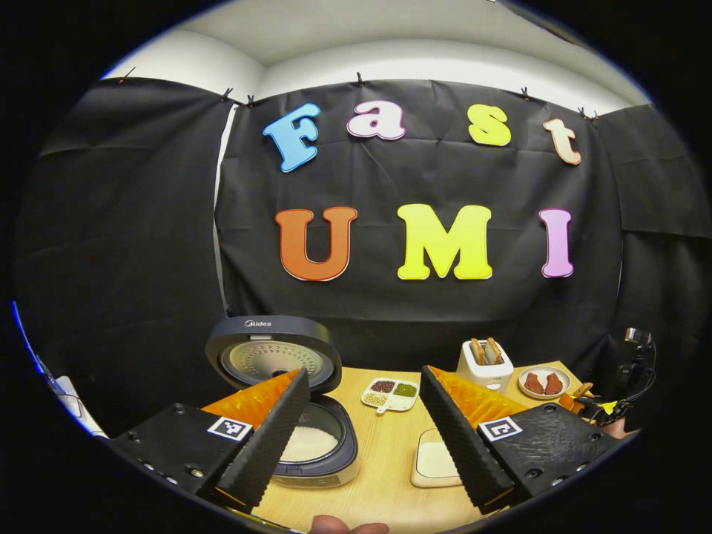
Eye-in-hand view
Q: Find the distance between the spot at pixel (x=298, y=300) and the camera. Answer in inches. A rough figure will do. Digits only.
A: 35
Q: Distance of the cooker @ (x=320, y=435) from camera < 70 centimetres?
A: yep
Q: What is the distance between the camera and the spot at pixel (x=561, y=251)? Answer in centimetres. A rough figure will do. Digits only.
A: 61
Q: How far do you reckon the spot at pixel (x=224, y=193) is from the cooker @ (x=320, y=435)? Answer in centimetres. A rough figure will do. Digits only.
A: 103
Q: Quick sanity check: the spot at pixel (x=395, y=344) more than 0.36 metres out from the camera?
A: yep
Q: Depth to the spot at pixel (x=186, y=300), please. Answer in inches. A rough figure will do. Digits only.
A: 29
